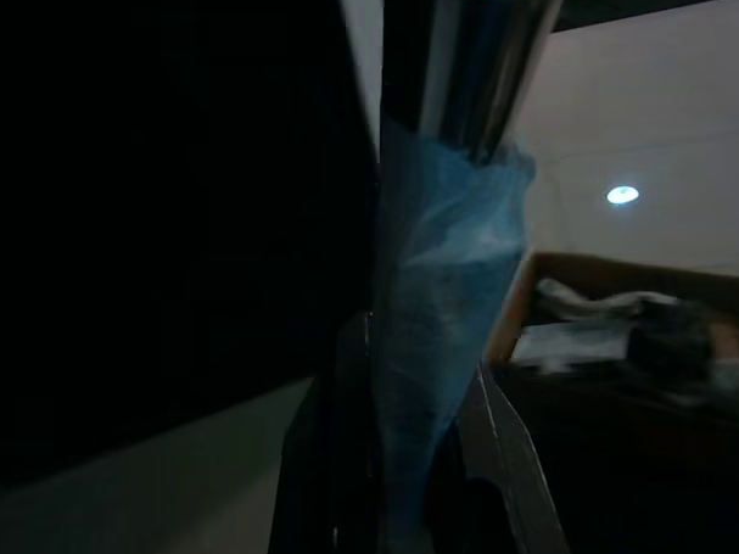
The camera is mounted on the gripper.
[INFO] camera range to pixel (499, 357): 0.818 metres
[INFO] farther object (pixel (490, 421) | pixel (612, 294)): pixel (612, 294)
[INFO] pixel (639, 306) depth from viewpoint: 0.787 metres
